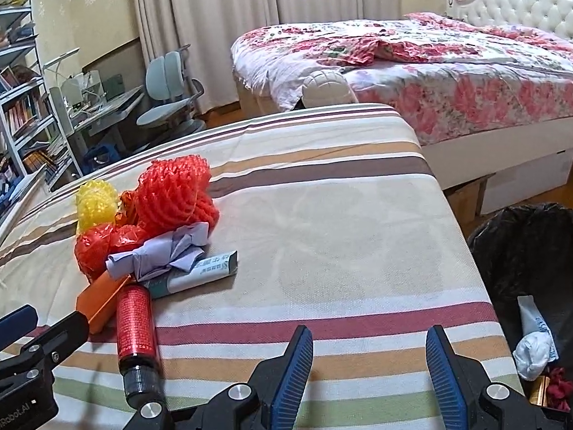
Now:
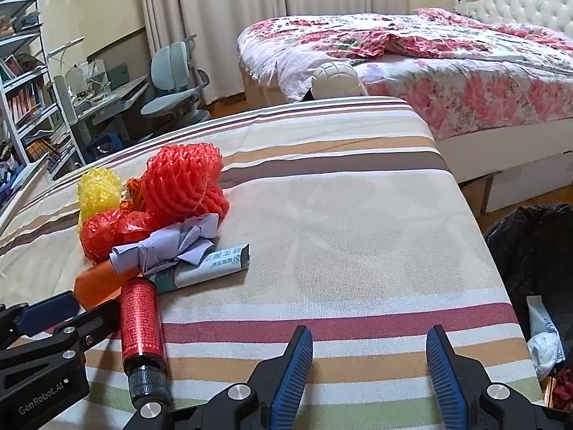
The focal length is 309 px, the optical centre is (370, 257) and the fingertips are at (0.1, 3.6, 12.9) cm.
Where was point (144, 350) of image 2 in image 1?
[138, 351]
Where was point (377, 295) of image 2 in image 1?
[357, 297]
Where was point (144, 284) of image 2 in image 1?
[138, 290]
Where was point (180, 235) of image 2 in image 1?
[172, 243]
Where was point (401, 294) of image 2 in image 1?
[381, 295]
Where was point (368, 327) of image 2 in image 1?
[348, 327]
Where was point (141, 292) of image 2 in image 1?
[136, 297]
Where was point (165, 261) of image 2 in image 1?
[158, 268]
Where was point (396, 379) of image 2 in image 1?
[374, 377]
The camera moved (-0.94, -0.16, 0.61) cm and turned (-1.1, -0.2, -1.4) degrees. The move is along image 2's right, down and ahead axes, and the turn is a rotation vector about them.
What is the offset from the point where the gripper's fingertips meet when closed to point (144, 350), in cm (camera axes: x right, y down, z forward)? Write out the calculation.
In image 1: (138, 351)
Lens distortion: too large to triangulate
Estimated depth ≈ 10.3 cm
Right of the camera ≈ -9.8 cm
Down from the camera ≈ 4.0 cm
Offset = (right, down, depth) − fingertips = (-9.8, 4.0, 10.3) − (0.1, 3.6, 12.9) = (-9.9, 0.4, -2.6) cm
Would the fingertips close on that exact spot? no
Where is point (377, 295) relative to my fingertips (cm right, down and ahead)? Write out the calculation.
In image 1: (357, 297)
Lens distortion: small
With the camera's turn undone = (357, 297) rotated by (1.1, 0.2, 1.4) degrees = (357, 291)
Parallax in x = 357 − 377 = -20 px
Pixels from centre = 357 − 370 = -13 px
Depth = (focal length × move right − pixels from centre × move ahead) ÷ parallax = (309 × (-0.94) − (-13) × 0.61) ÷ (-20) = (-290.46 − (-7.93)) ÷ (-20) = -282.53 ÷ (-20) = 14.1 cm
Right of the camera = (x − centre x) × depth ÷ focal length = (377 − 370) × 14.1 ÷ 309 = 0.3 cm
Down from the camera = (y − centre y) × depth ÷ focal length = (295 − 257) × 14.1 ÷ 309 = 1.7 cm
Offset = (right, down, depth) − fingertips = (0.3, 1.7, 14.1) − (0.1, 3.6, 12.9) = (0.2, -1.9, 1.2) cm
Would the fingertips close on that exact spot? no
